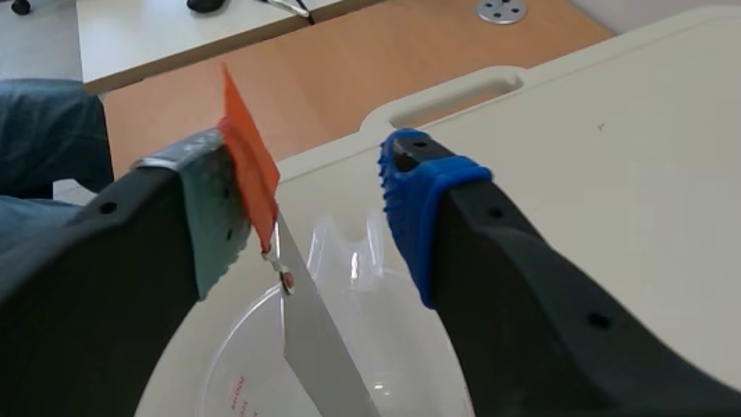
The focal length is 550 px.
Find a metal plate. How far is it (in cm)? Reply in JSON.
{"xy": [492, 10], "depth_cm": 83.0}
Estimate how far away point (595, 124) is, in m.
0.353
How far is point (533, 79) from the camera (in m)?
0.388
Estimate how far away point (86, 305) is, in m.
0.068
